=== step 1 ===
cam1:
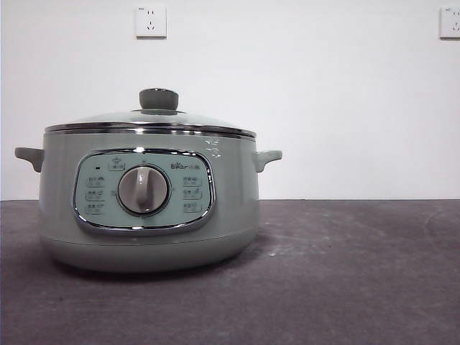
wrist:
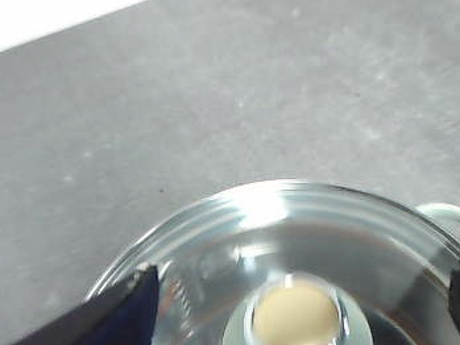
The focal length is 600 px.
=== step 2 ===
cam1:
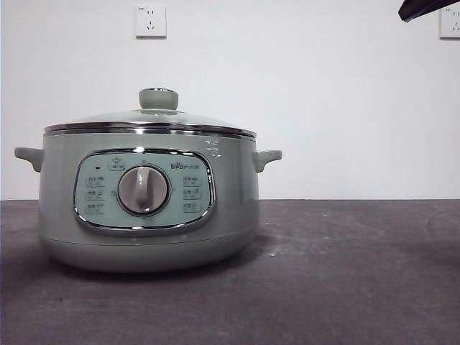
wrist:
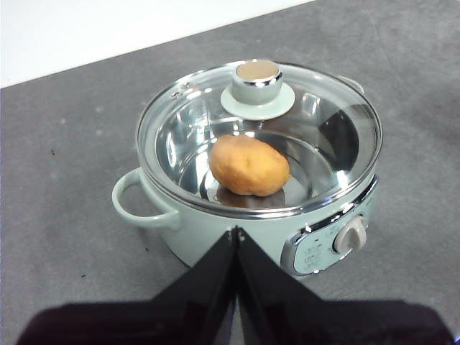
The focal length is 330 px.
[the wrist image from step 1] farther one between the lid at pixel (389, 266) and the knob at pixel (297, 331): The lid.
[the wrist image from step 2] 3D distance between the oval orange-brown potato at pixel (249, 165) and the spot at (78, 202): 26.6 cm.
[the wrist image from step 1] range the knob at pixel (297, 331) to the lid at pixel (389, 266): 13.3 cm.
